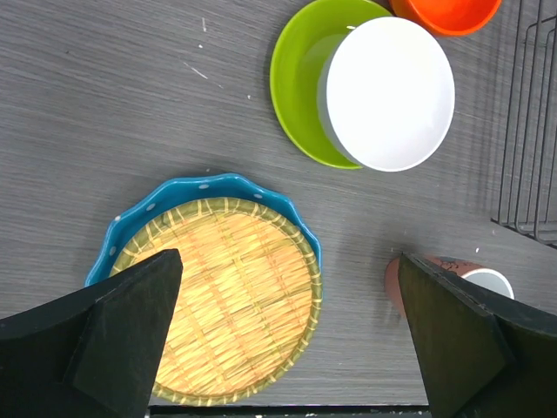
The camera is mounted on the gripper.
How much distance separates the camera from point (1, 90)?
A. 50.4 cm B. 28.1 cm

B

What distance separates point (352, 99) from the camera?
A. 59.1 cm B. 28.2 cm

B

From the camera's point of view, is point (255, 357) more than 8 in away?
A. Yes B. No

A

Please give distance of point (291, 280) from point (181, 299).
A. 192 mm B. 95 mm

B

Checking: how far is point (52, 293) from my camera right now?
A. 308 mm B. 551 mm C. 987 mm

A

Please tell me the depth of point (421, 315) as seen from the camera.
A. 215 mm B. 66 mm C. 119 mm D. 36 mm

C

